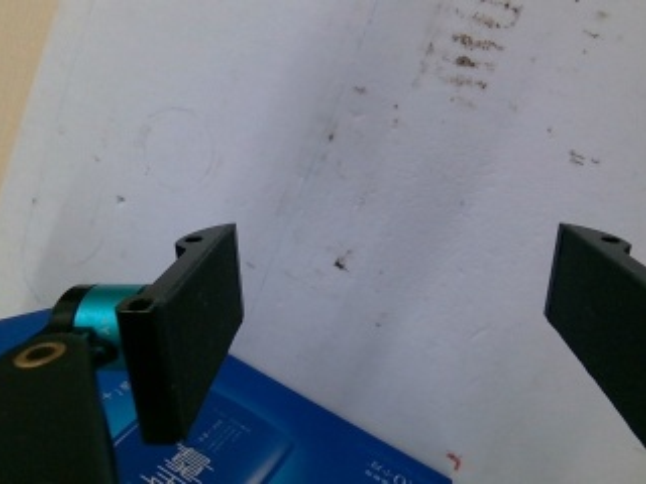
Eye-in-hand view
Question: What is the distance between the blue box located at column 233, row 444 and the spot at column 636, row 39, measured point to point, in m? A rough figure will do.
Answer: 0.29 meters

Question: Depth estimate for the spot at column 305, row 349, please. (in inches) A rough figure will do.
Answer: 11 inches

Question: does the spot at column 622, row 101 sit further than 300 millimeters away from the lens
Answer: no

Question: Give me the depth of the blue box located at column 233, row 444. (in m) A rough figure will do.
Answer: 0.21 meters

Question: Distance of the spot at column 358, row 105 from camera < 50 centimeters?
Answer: yes

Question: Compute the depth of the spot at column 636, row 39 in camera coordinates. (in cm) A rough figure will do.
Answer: 21 centimeters

